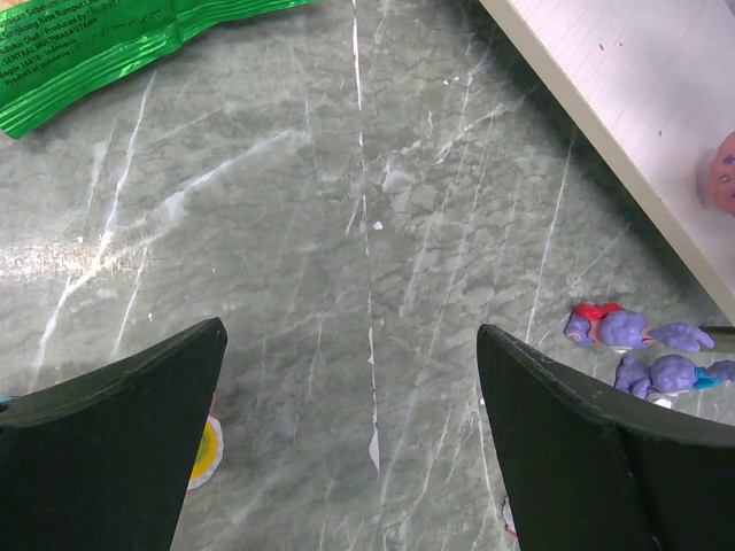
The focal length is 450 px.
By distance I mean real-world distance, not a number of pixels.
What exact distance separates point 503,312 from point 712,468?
0.932ft

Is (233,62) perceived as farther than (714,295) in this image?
No

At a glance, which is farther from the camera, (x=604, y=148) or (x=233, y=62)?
(x=604, y=148)

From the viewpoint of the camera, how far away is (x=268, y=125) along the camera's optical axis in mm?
265

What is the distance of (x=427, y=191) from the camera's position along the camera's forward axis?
308mm

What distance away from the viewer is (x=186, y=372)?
119mm

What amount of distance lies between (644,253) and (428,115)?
9.40 inches

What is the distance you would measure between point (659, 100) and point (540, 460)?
0.327 m

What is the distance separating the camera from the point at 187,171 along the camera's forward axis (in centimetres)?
24.5

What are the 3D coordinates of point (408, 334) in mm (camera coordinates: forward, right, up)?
(293, 27, -37)

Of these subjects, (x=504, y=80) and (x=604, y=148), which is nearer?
(x=604, y=148)

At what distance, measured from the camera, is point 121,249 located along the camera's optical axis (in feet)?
0.751

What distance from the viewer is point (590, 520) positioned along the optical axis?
0.074 metres

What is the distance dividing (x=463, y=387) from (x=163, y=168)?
0.231 meters

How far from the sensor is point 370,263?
0.286 metres

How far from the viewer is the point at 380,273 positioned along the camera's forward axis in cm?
28.8

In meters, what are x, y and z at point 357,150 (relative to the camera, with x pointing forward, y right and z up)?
(0.288, -0.005, 0.082)

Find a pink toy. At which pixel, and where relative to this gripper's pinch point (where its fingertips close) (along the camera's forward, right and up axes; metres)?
[721, 172], offset (0.158, 0.252, 0.091)
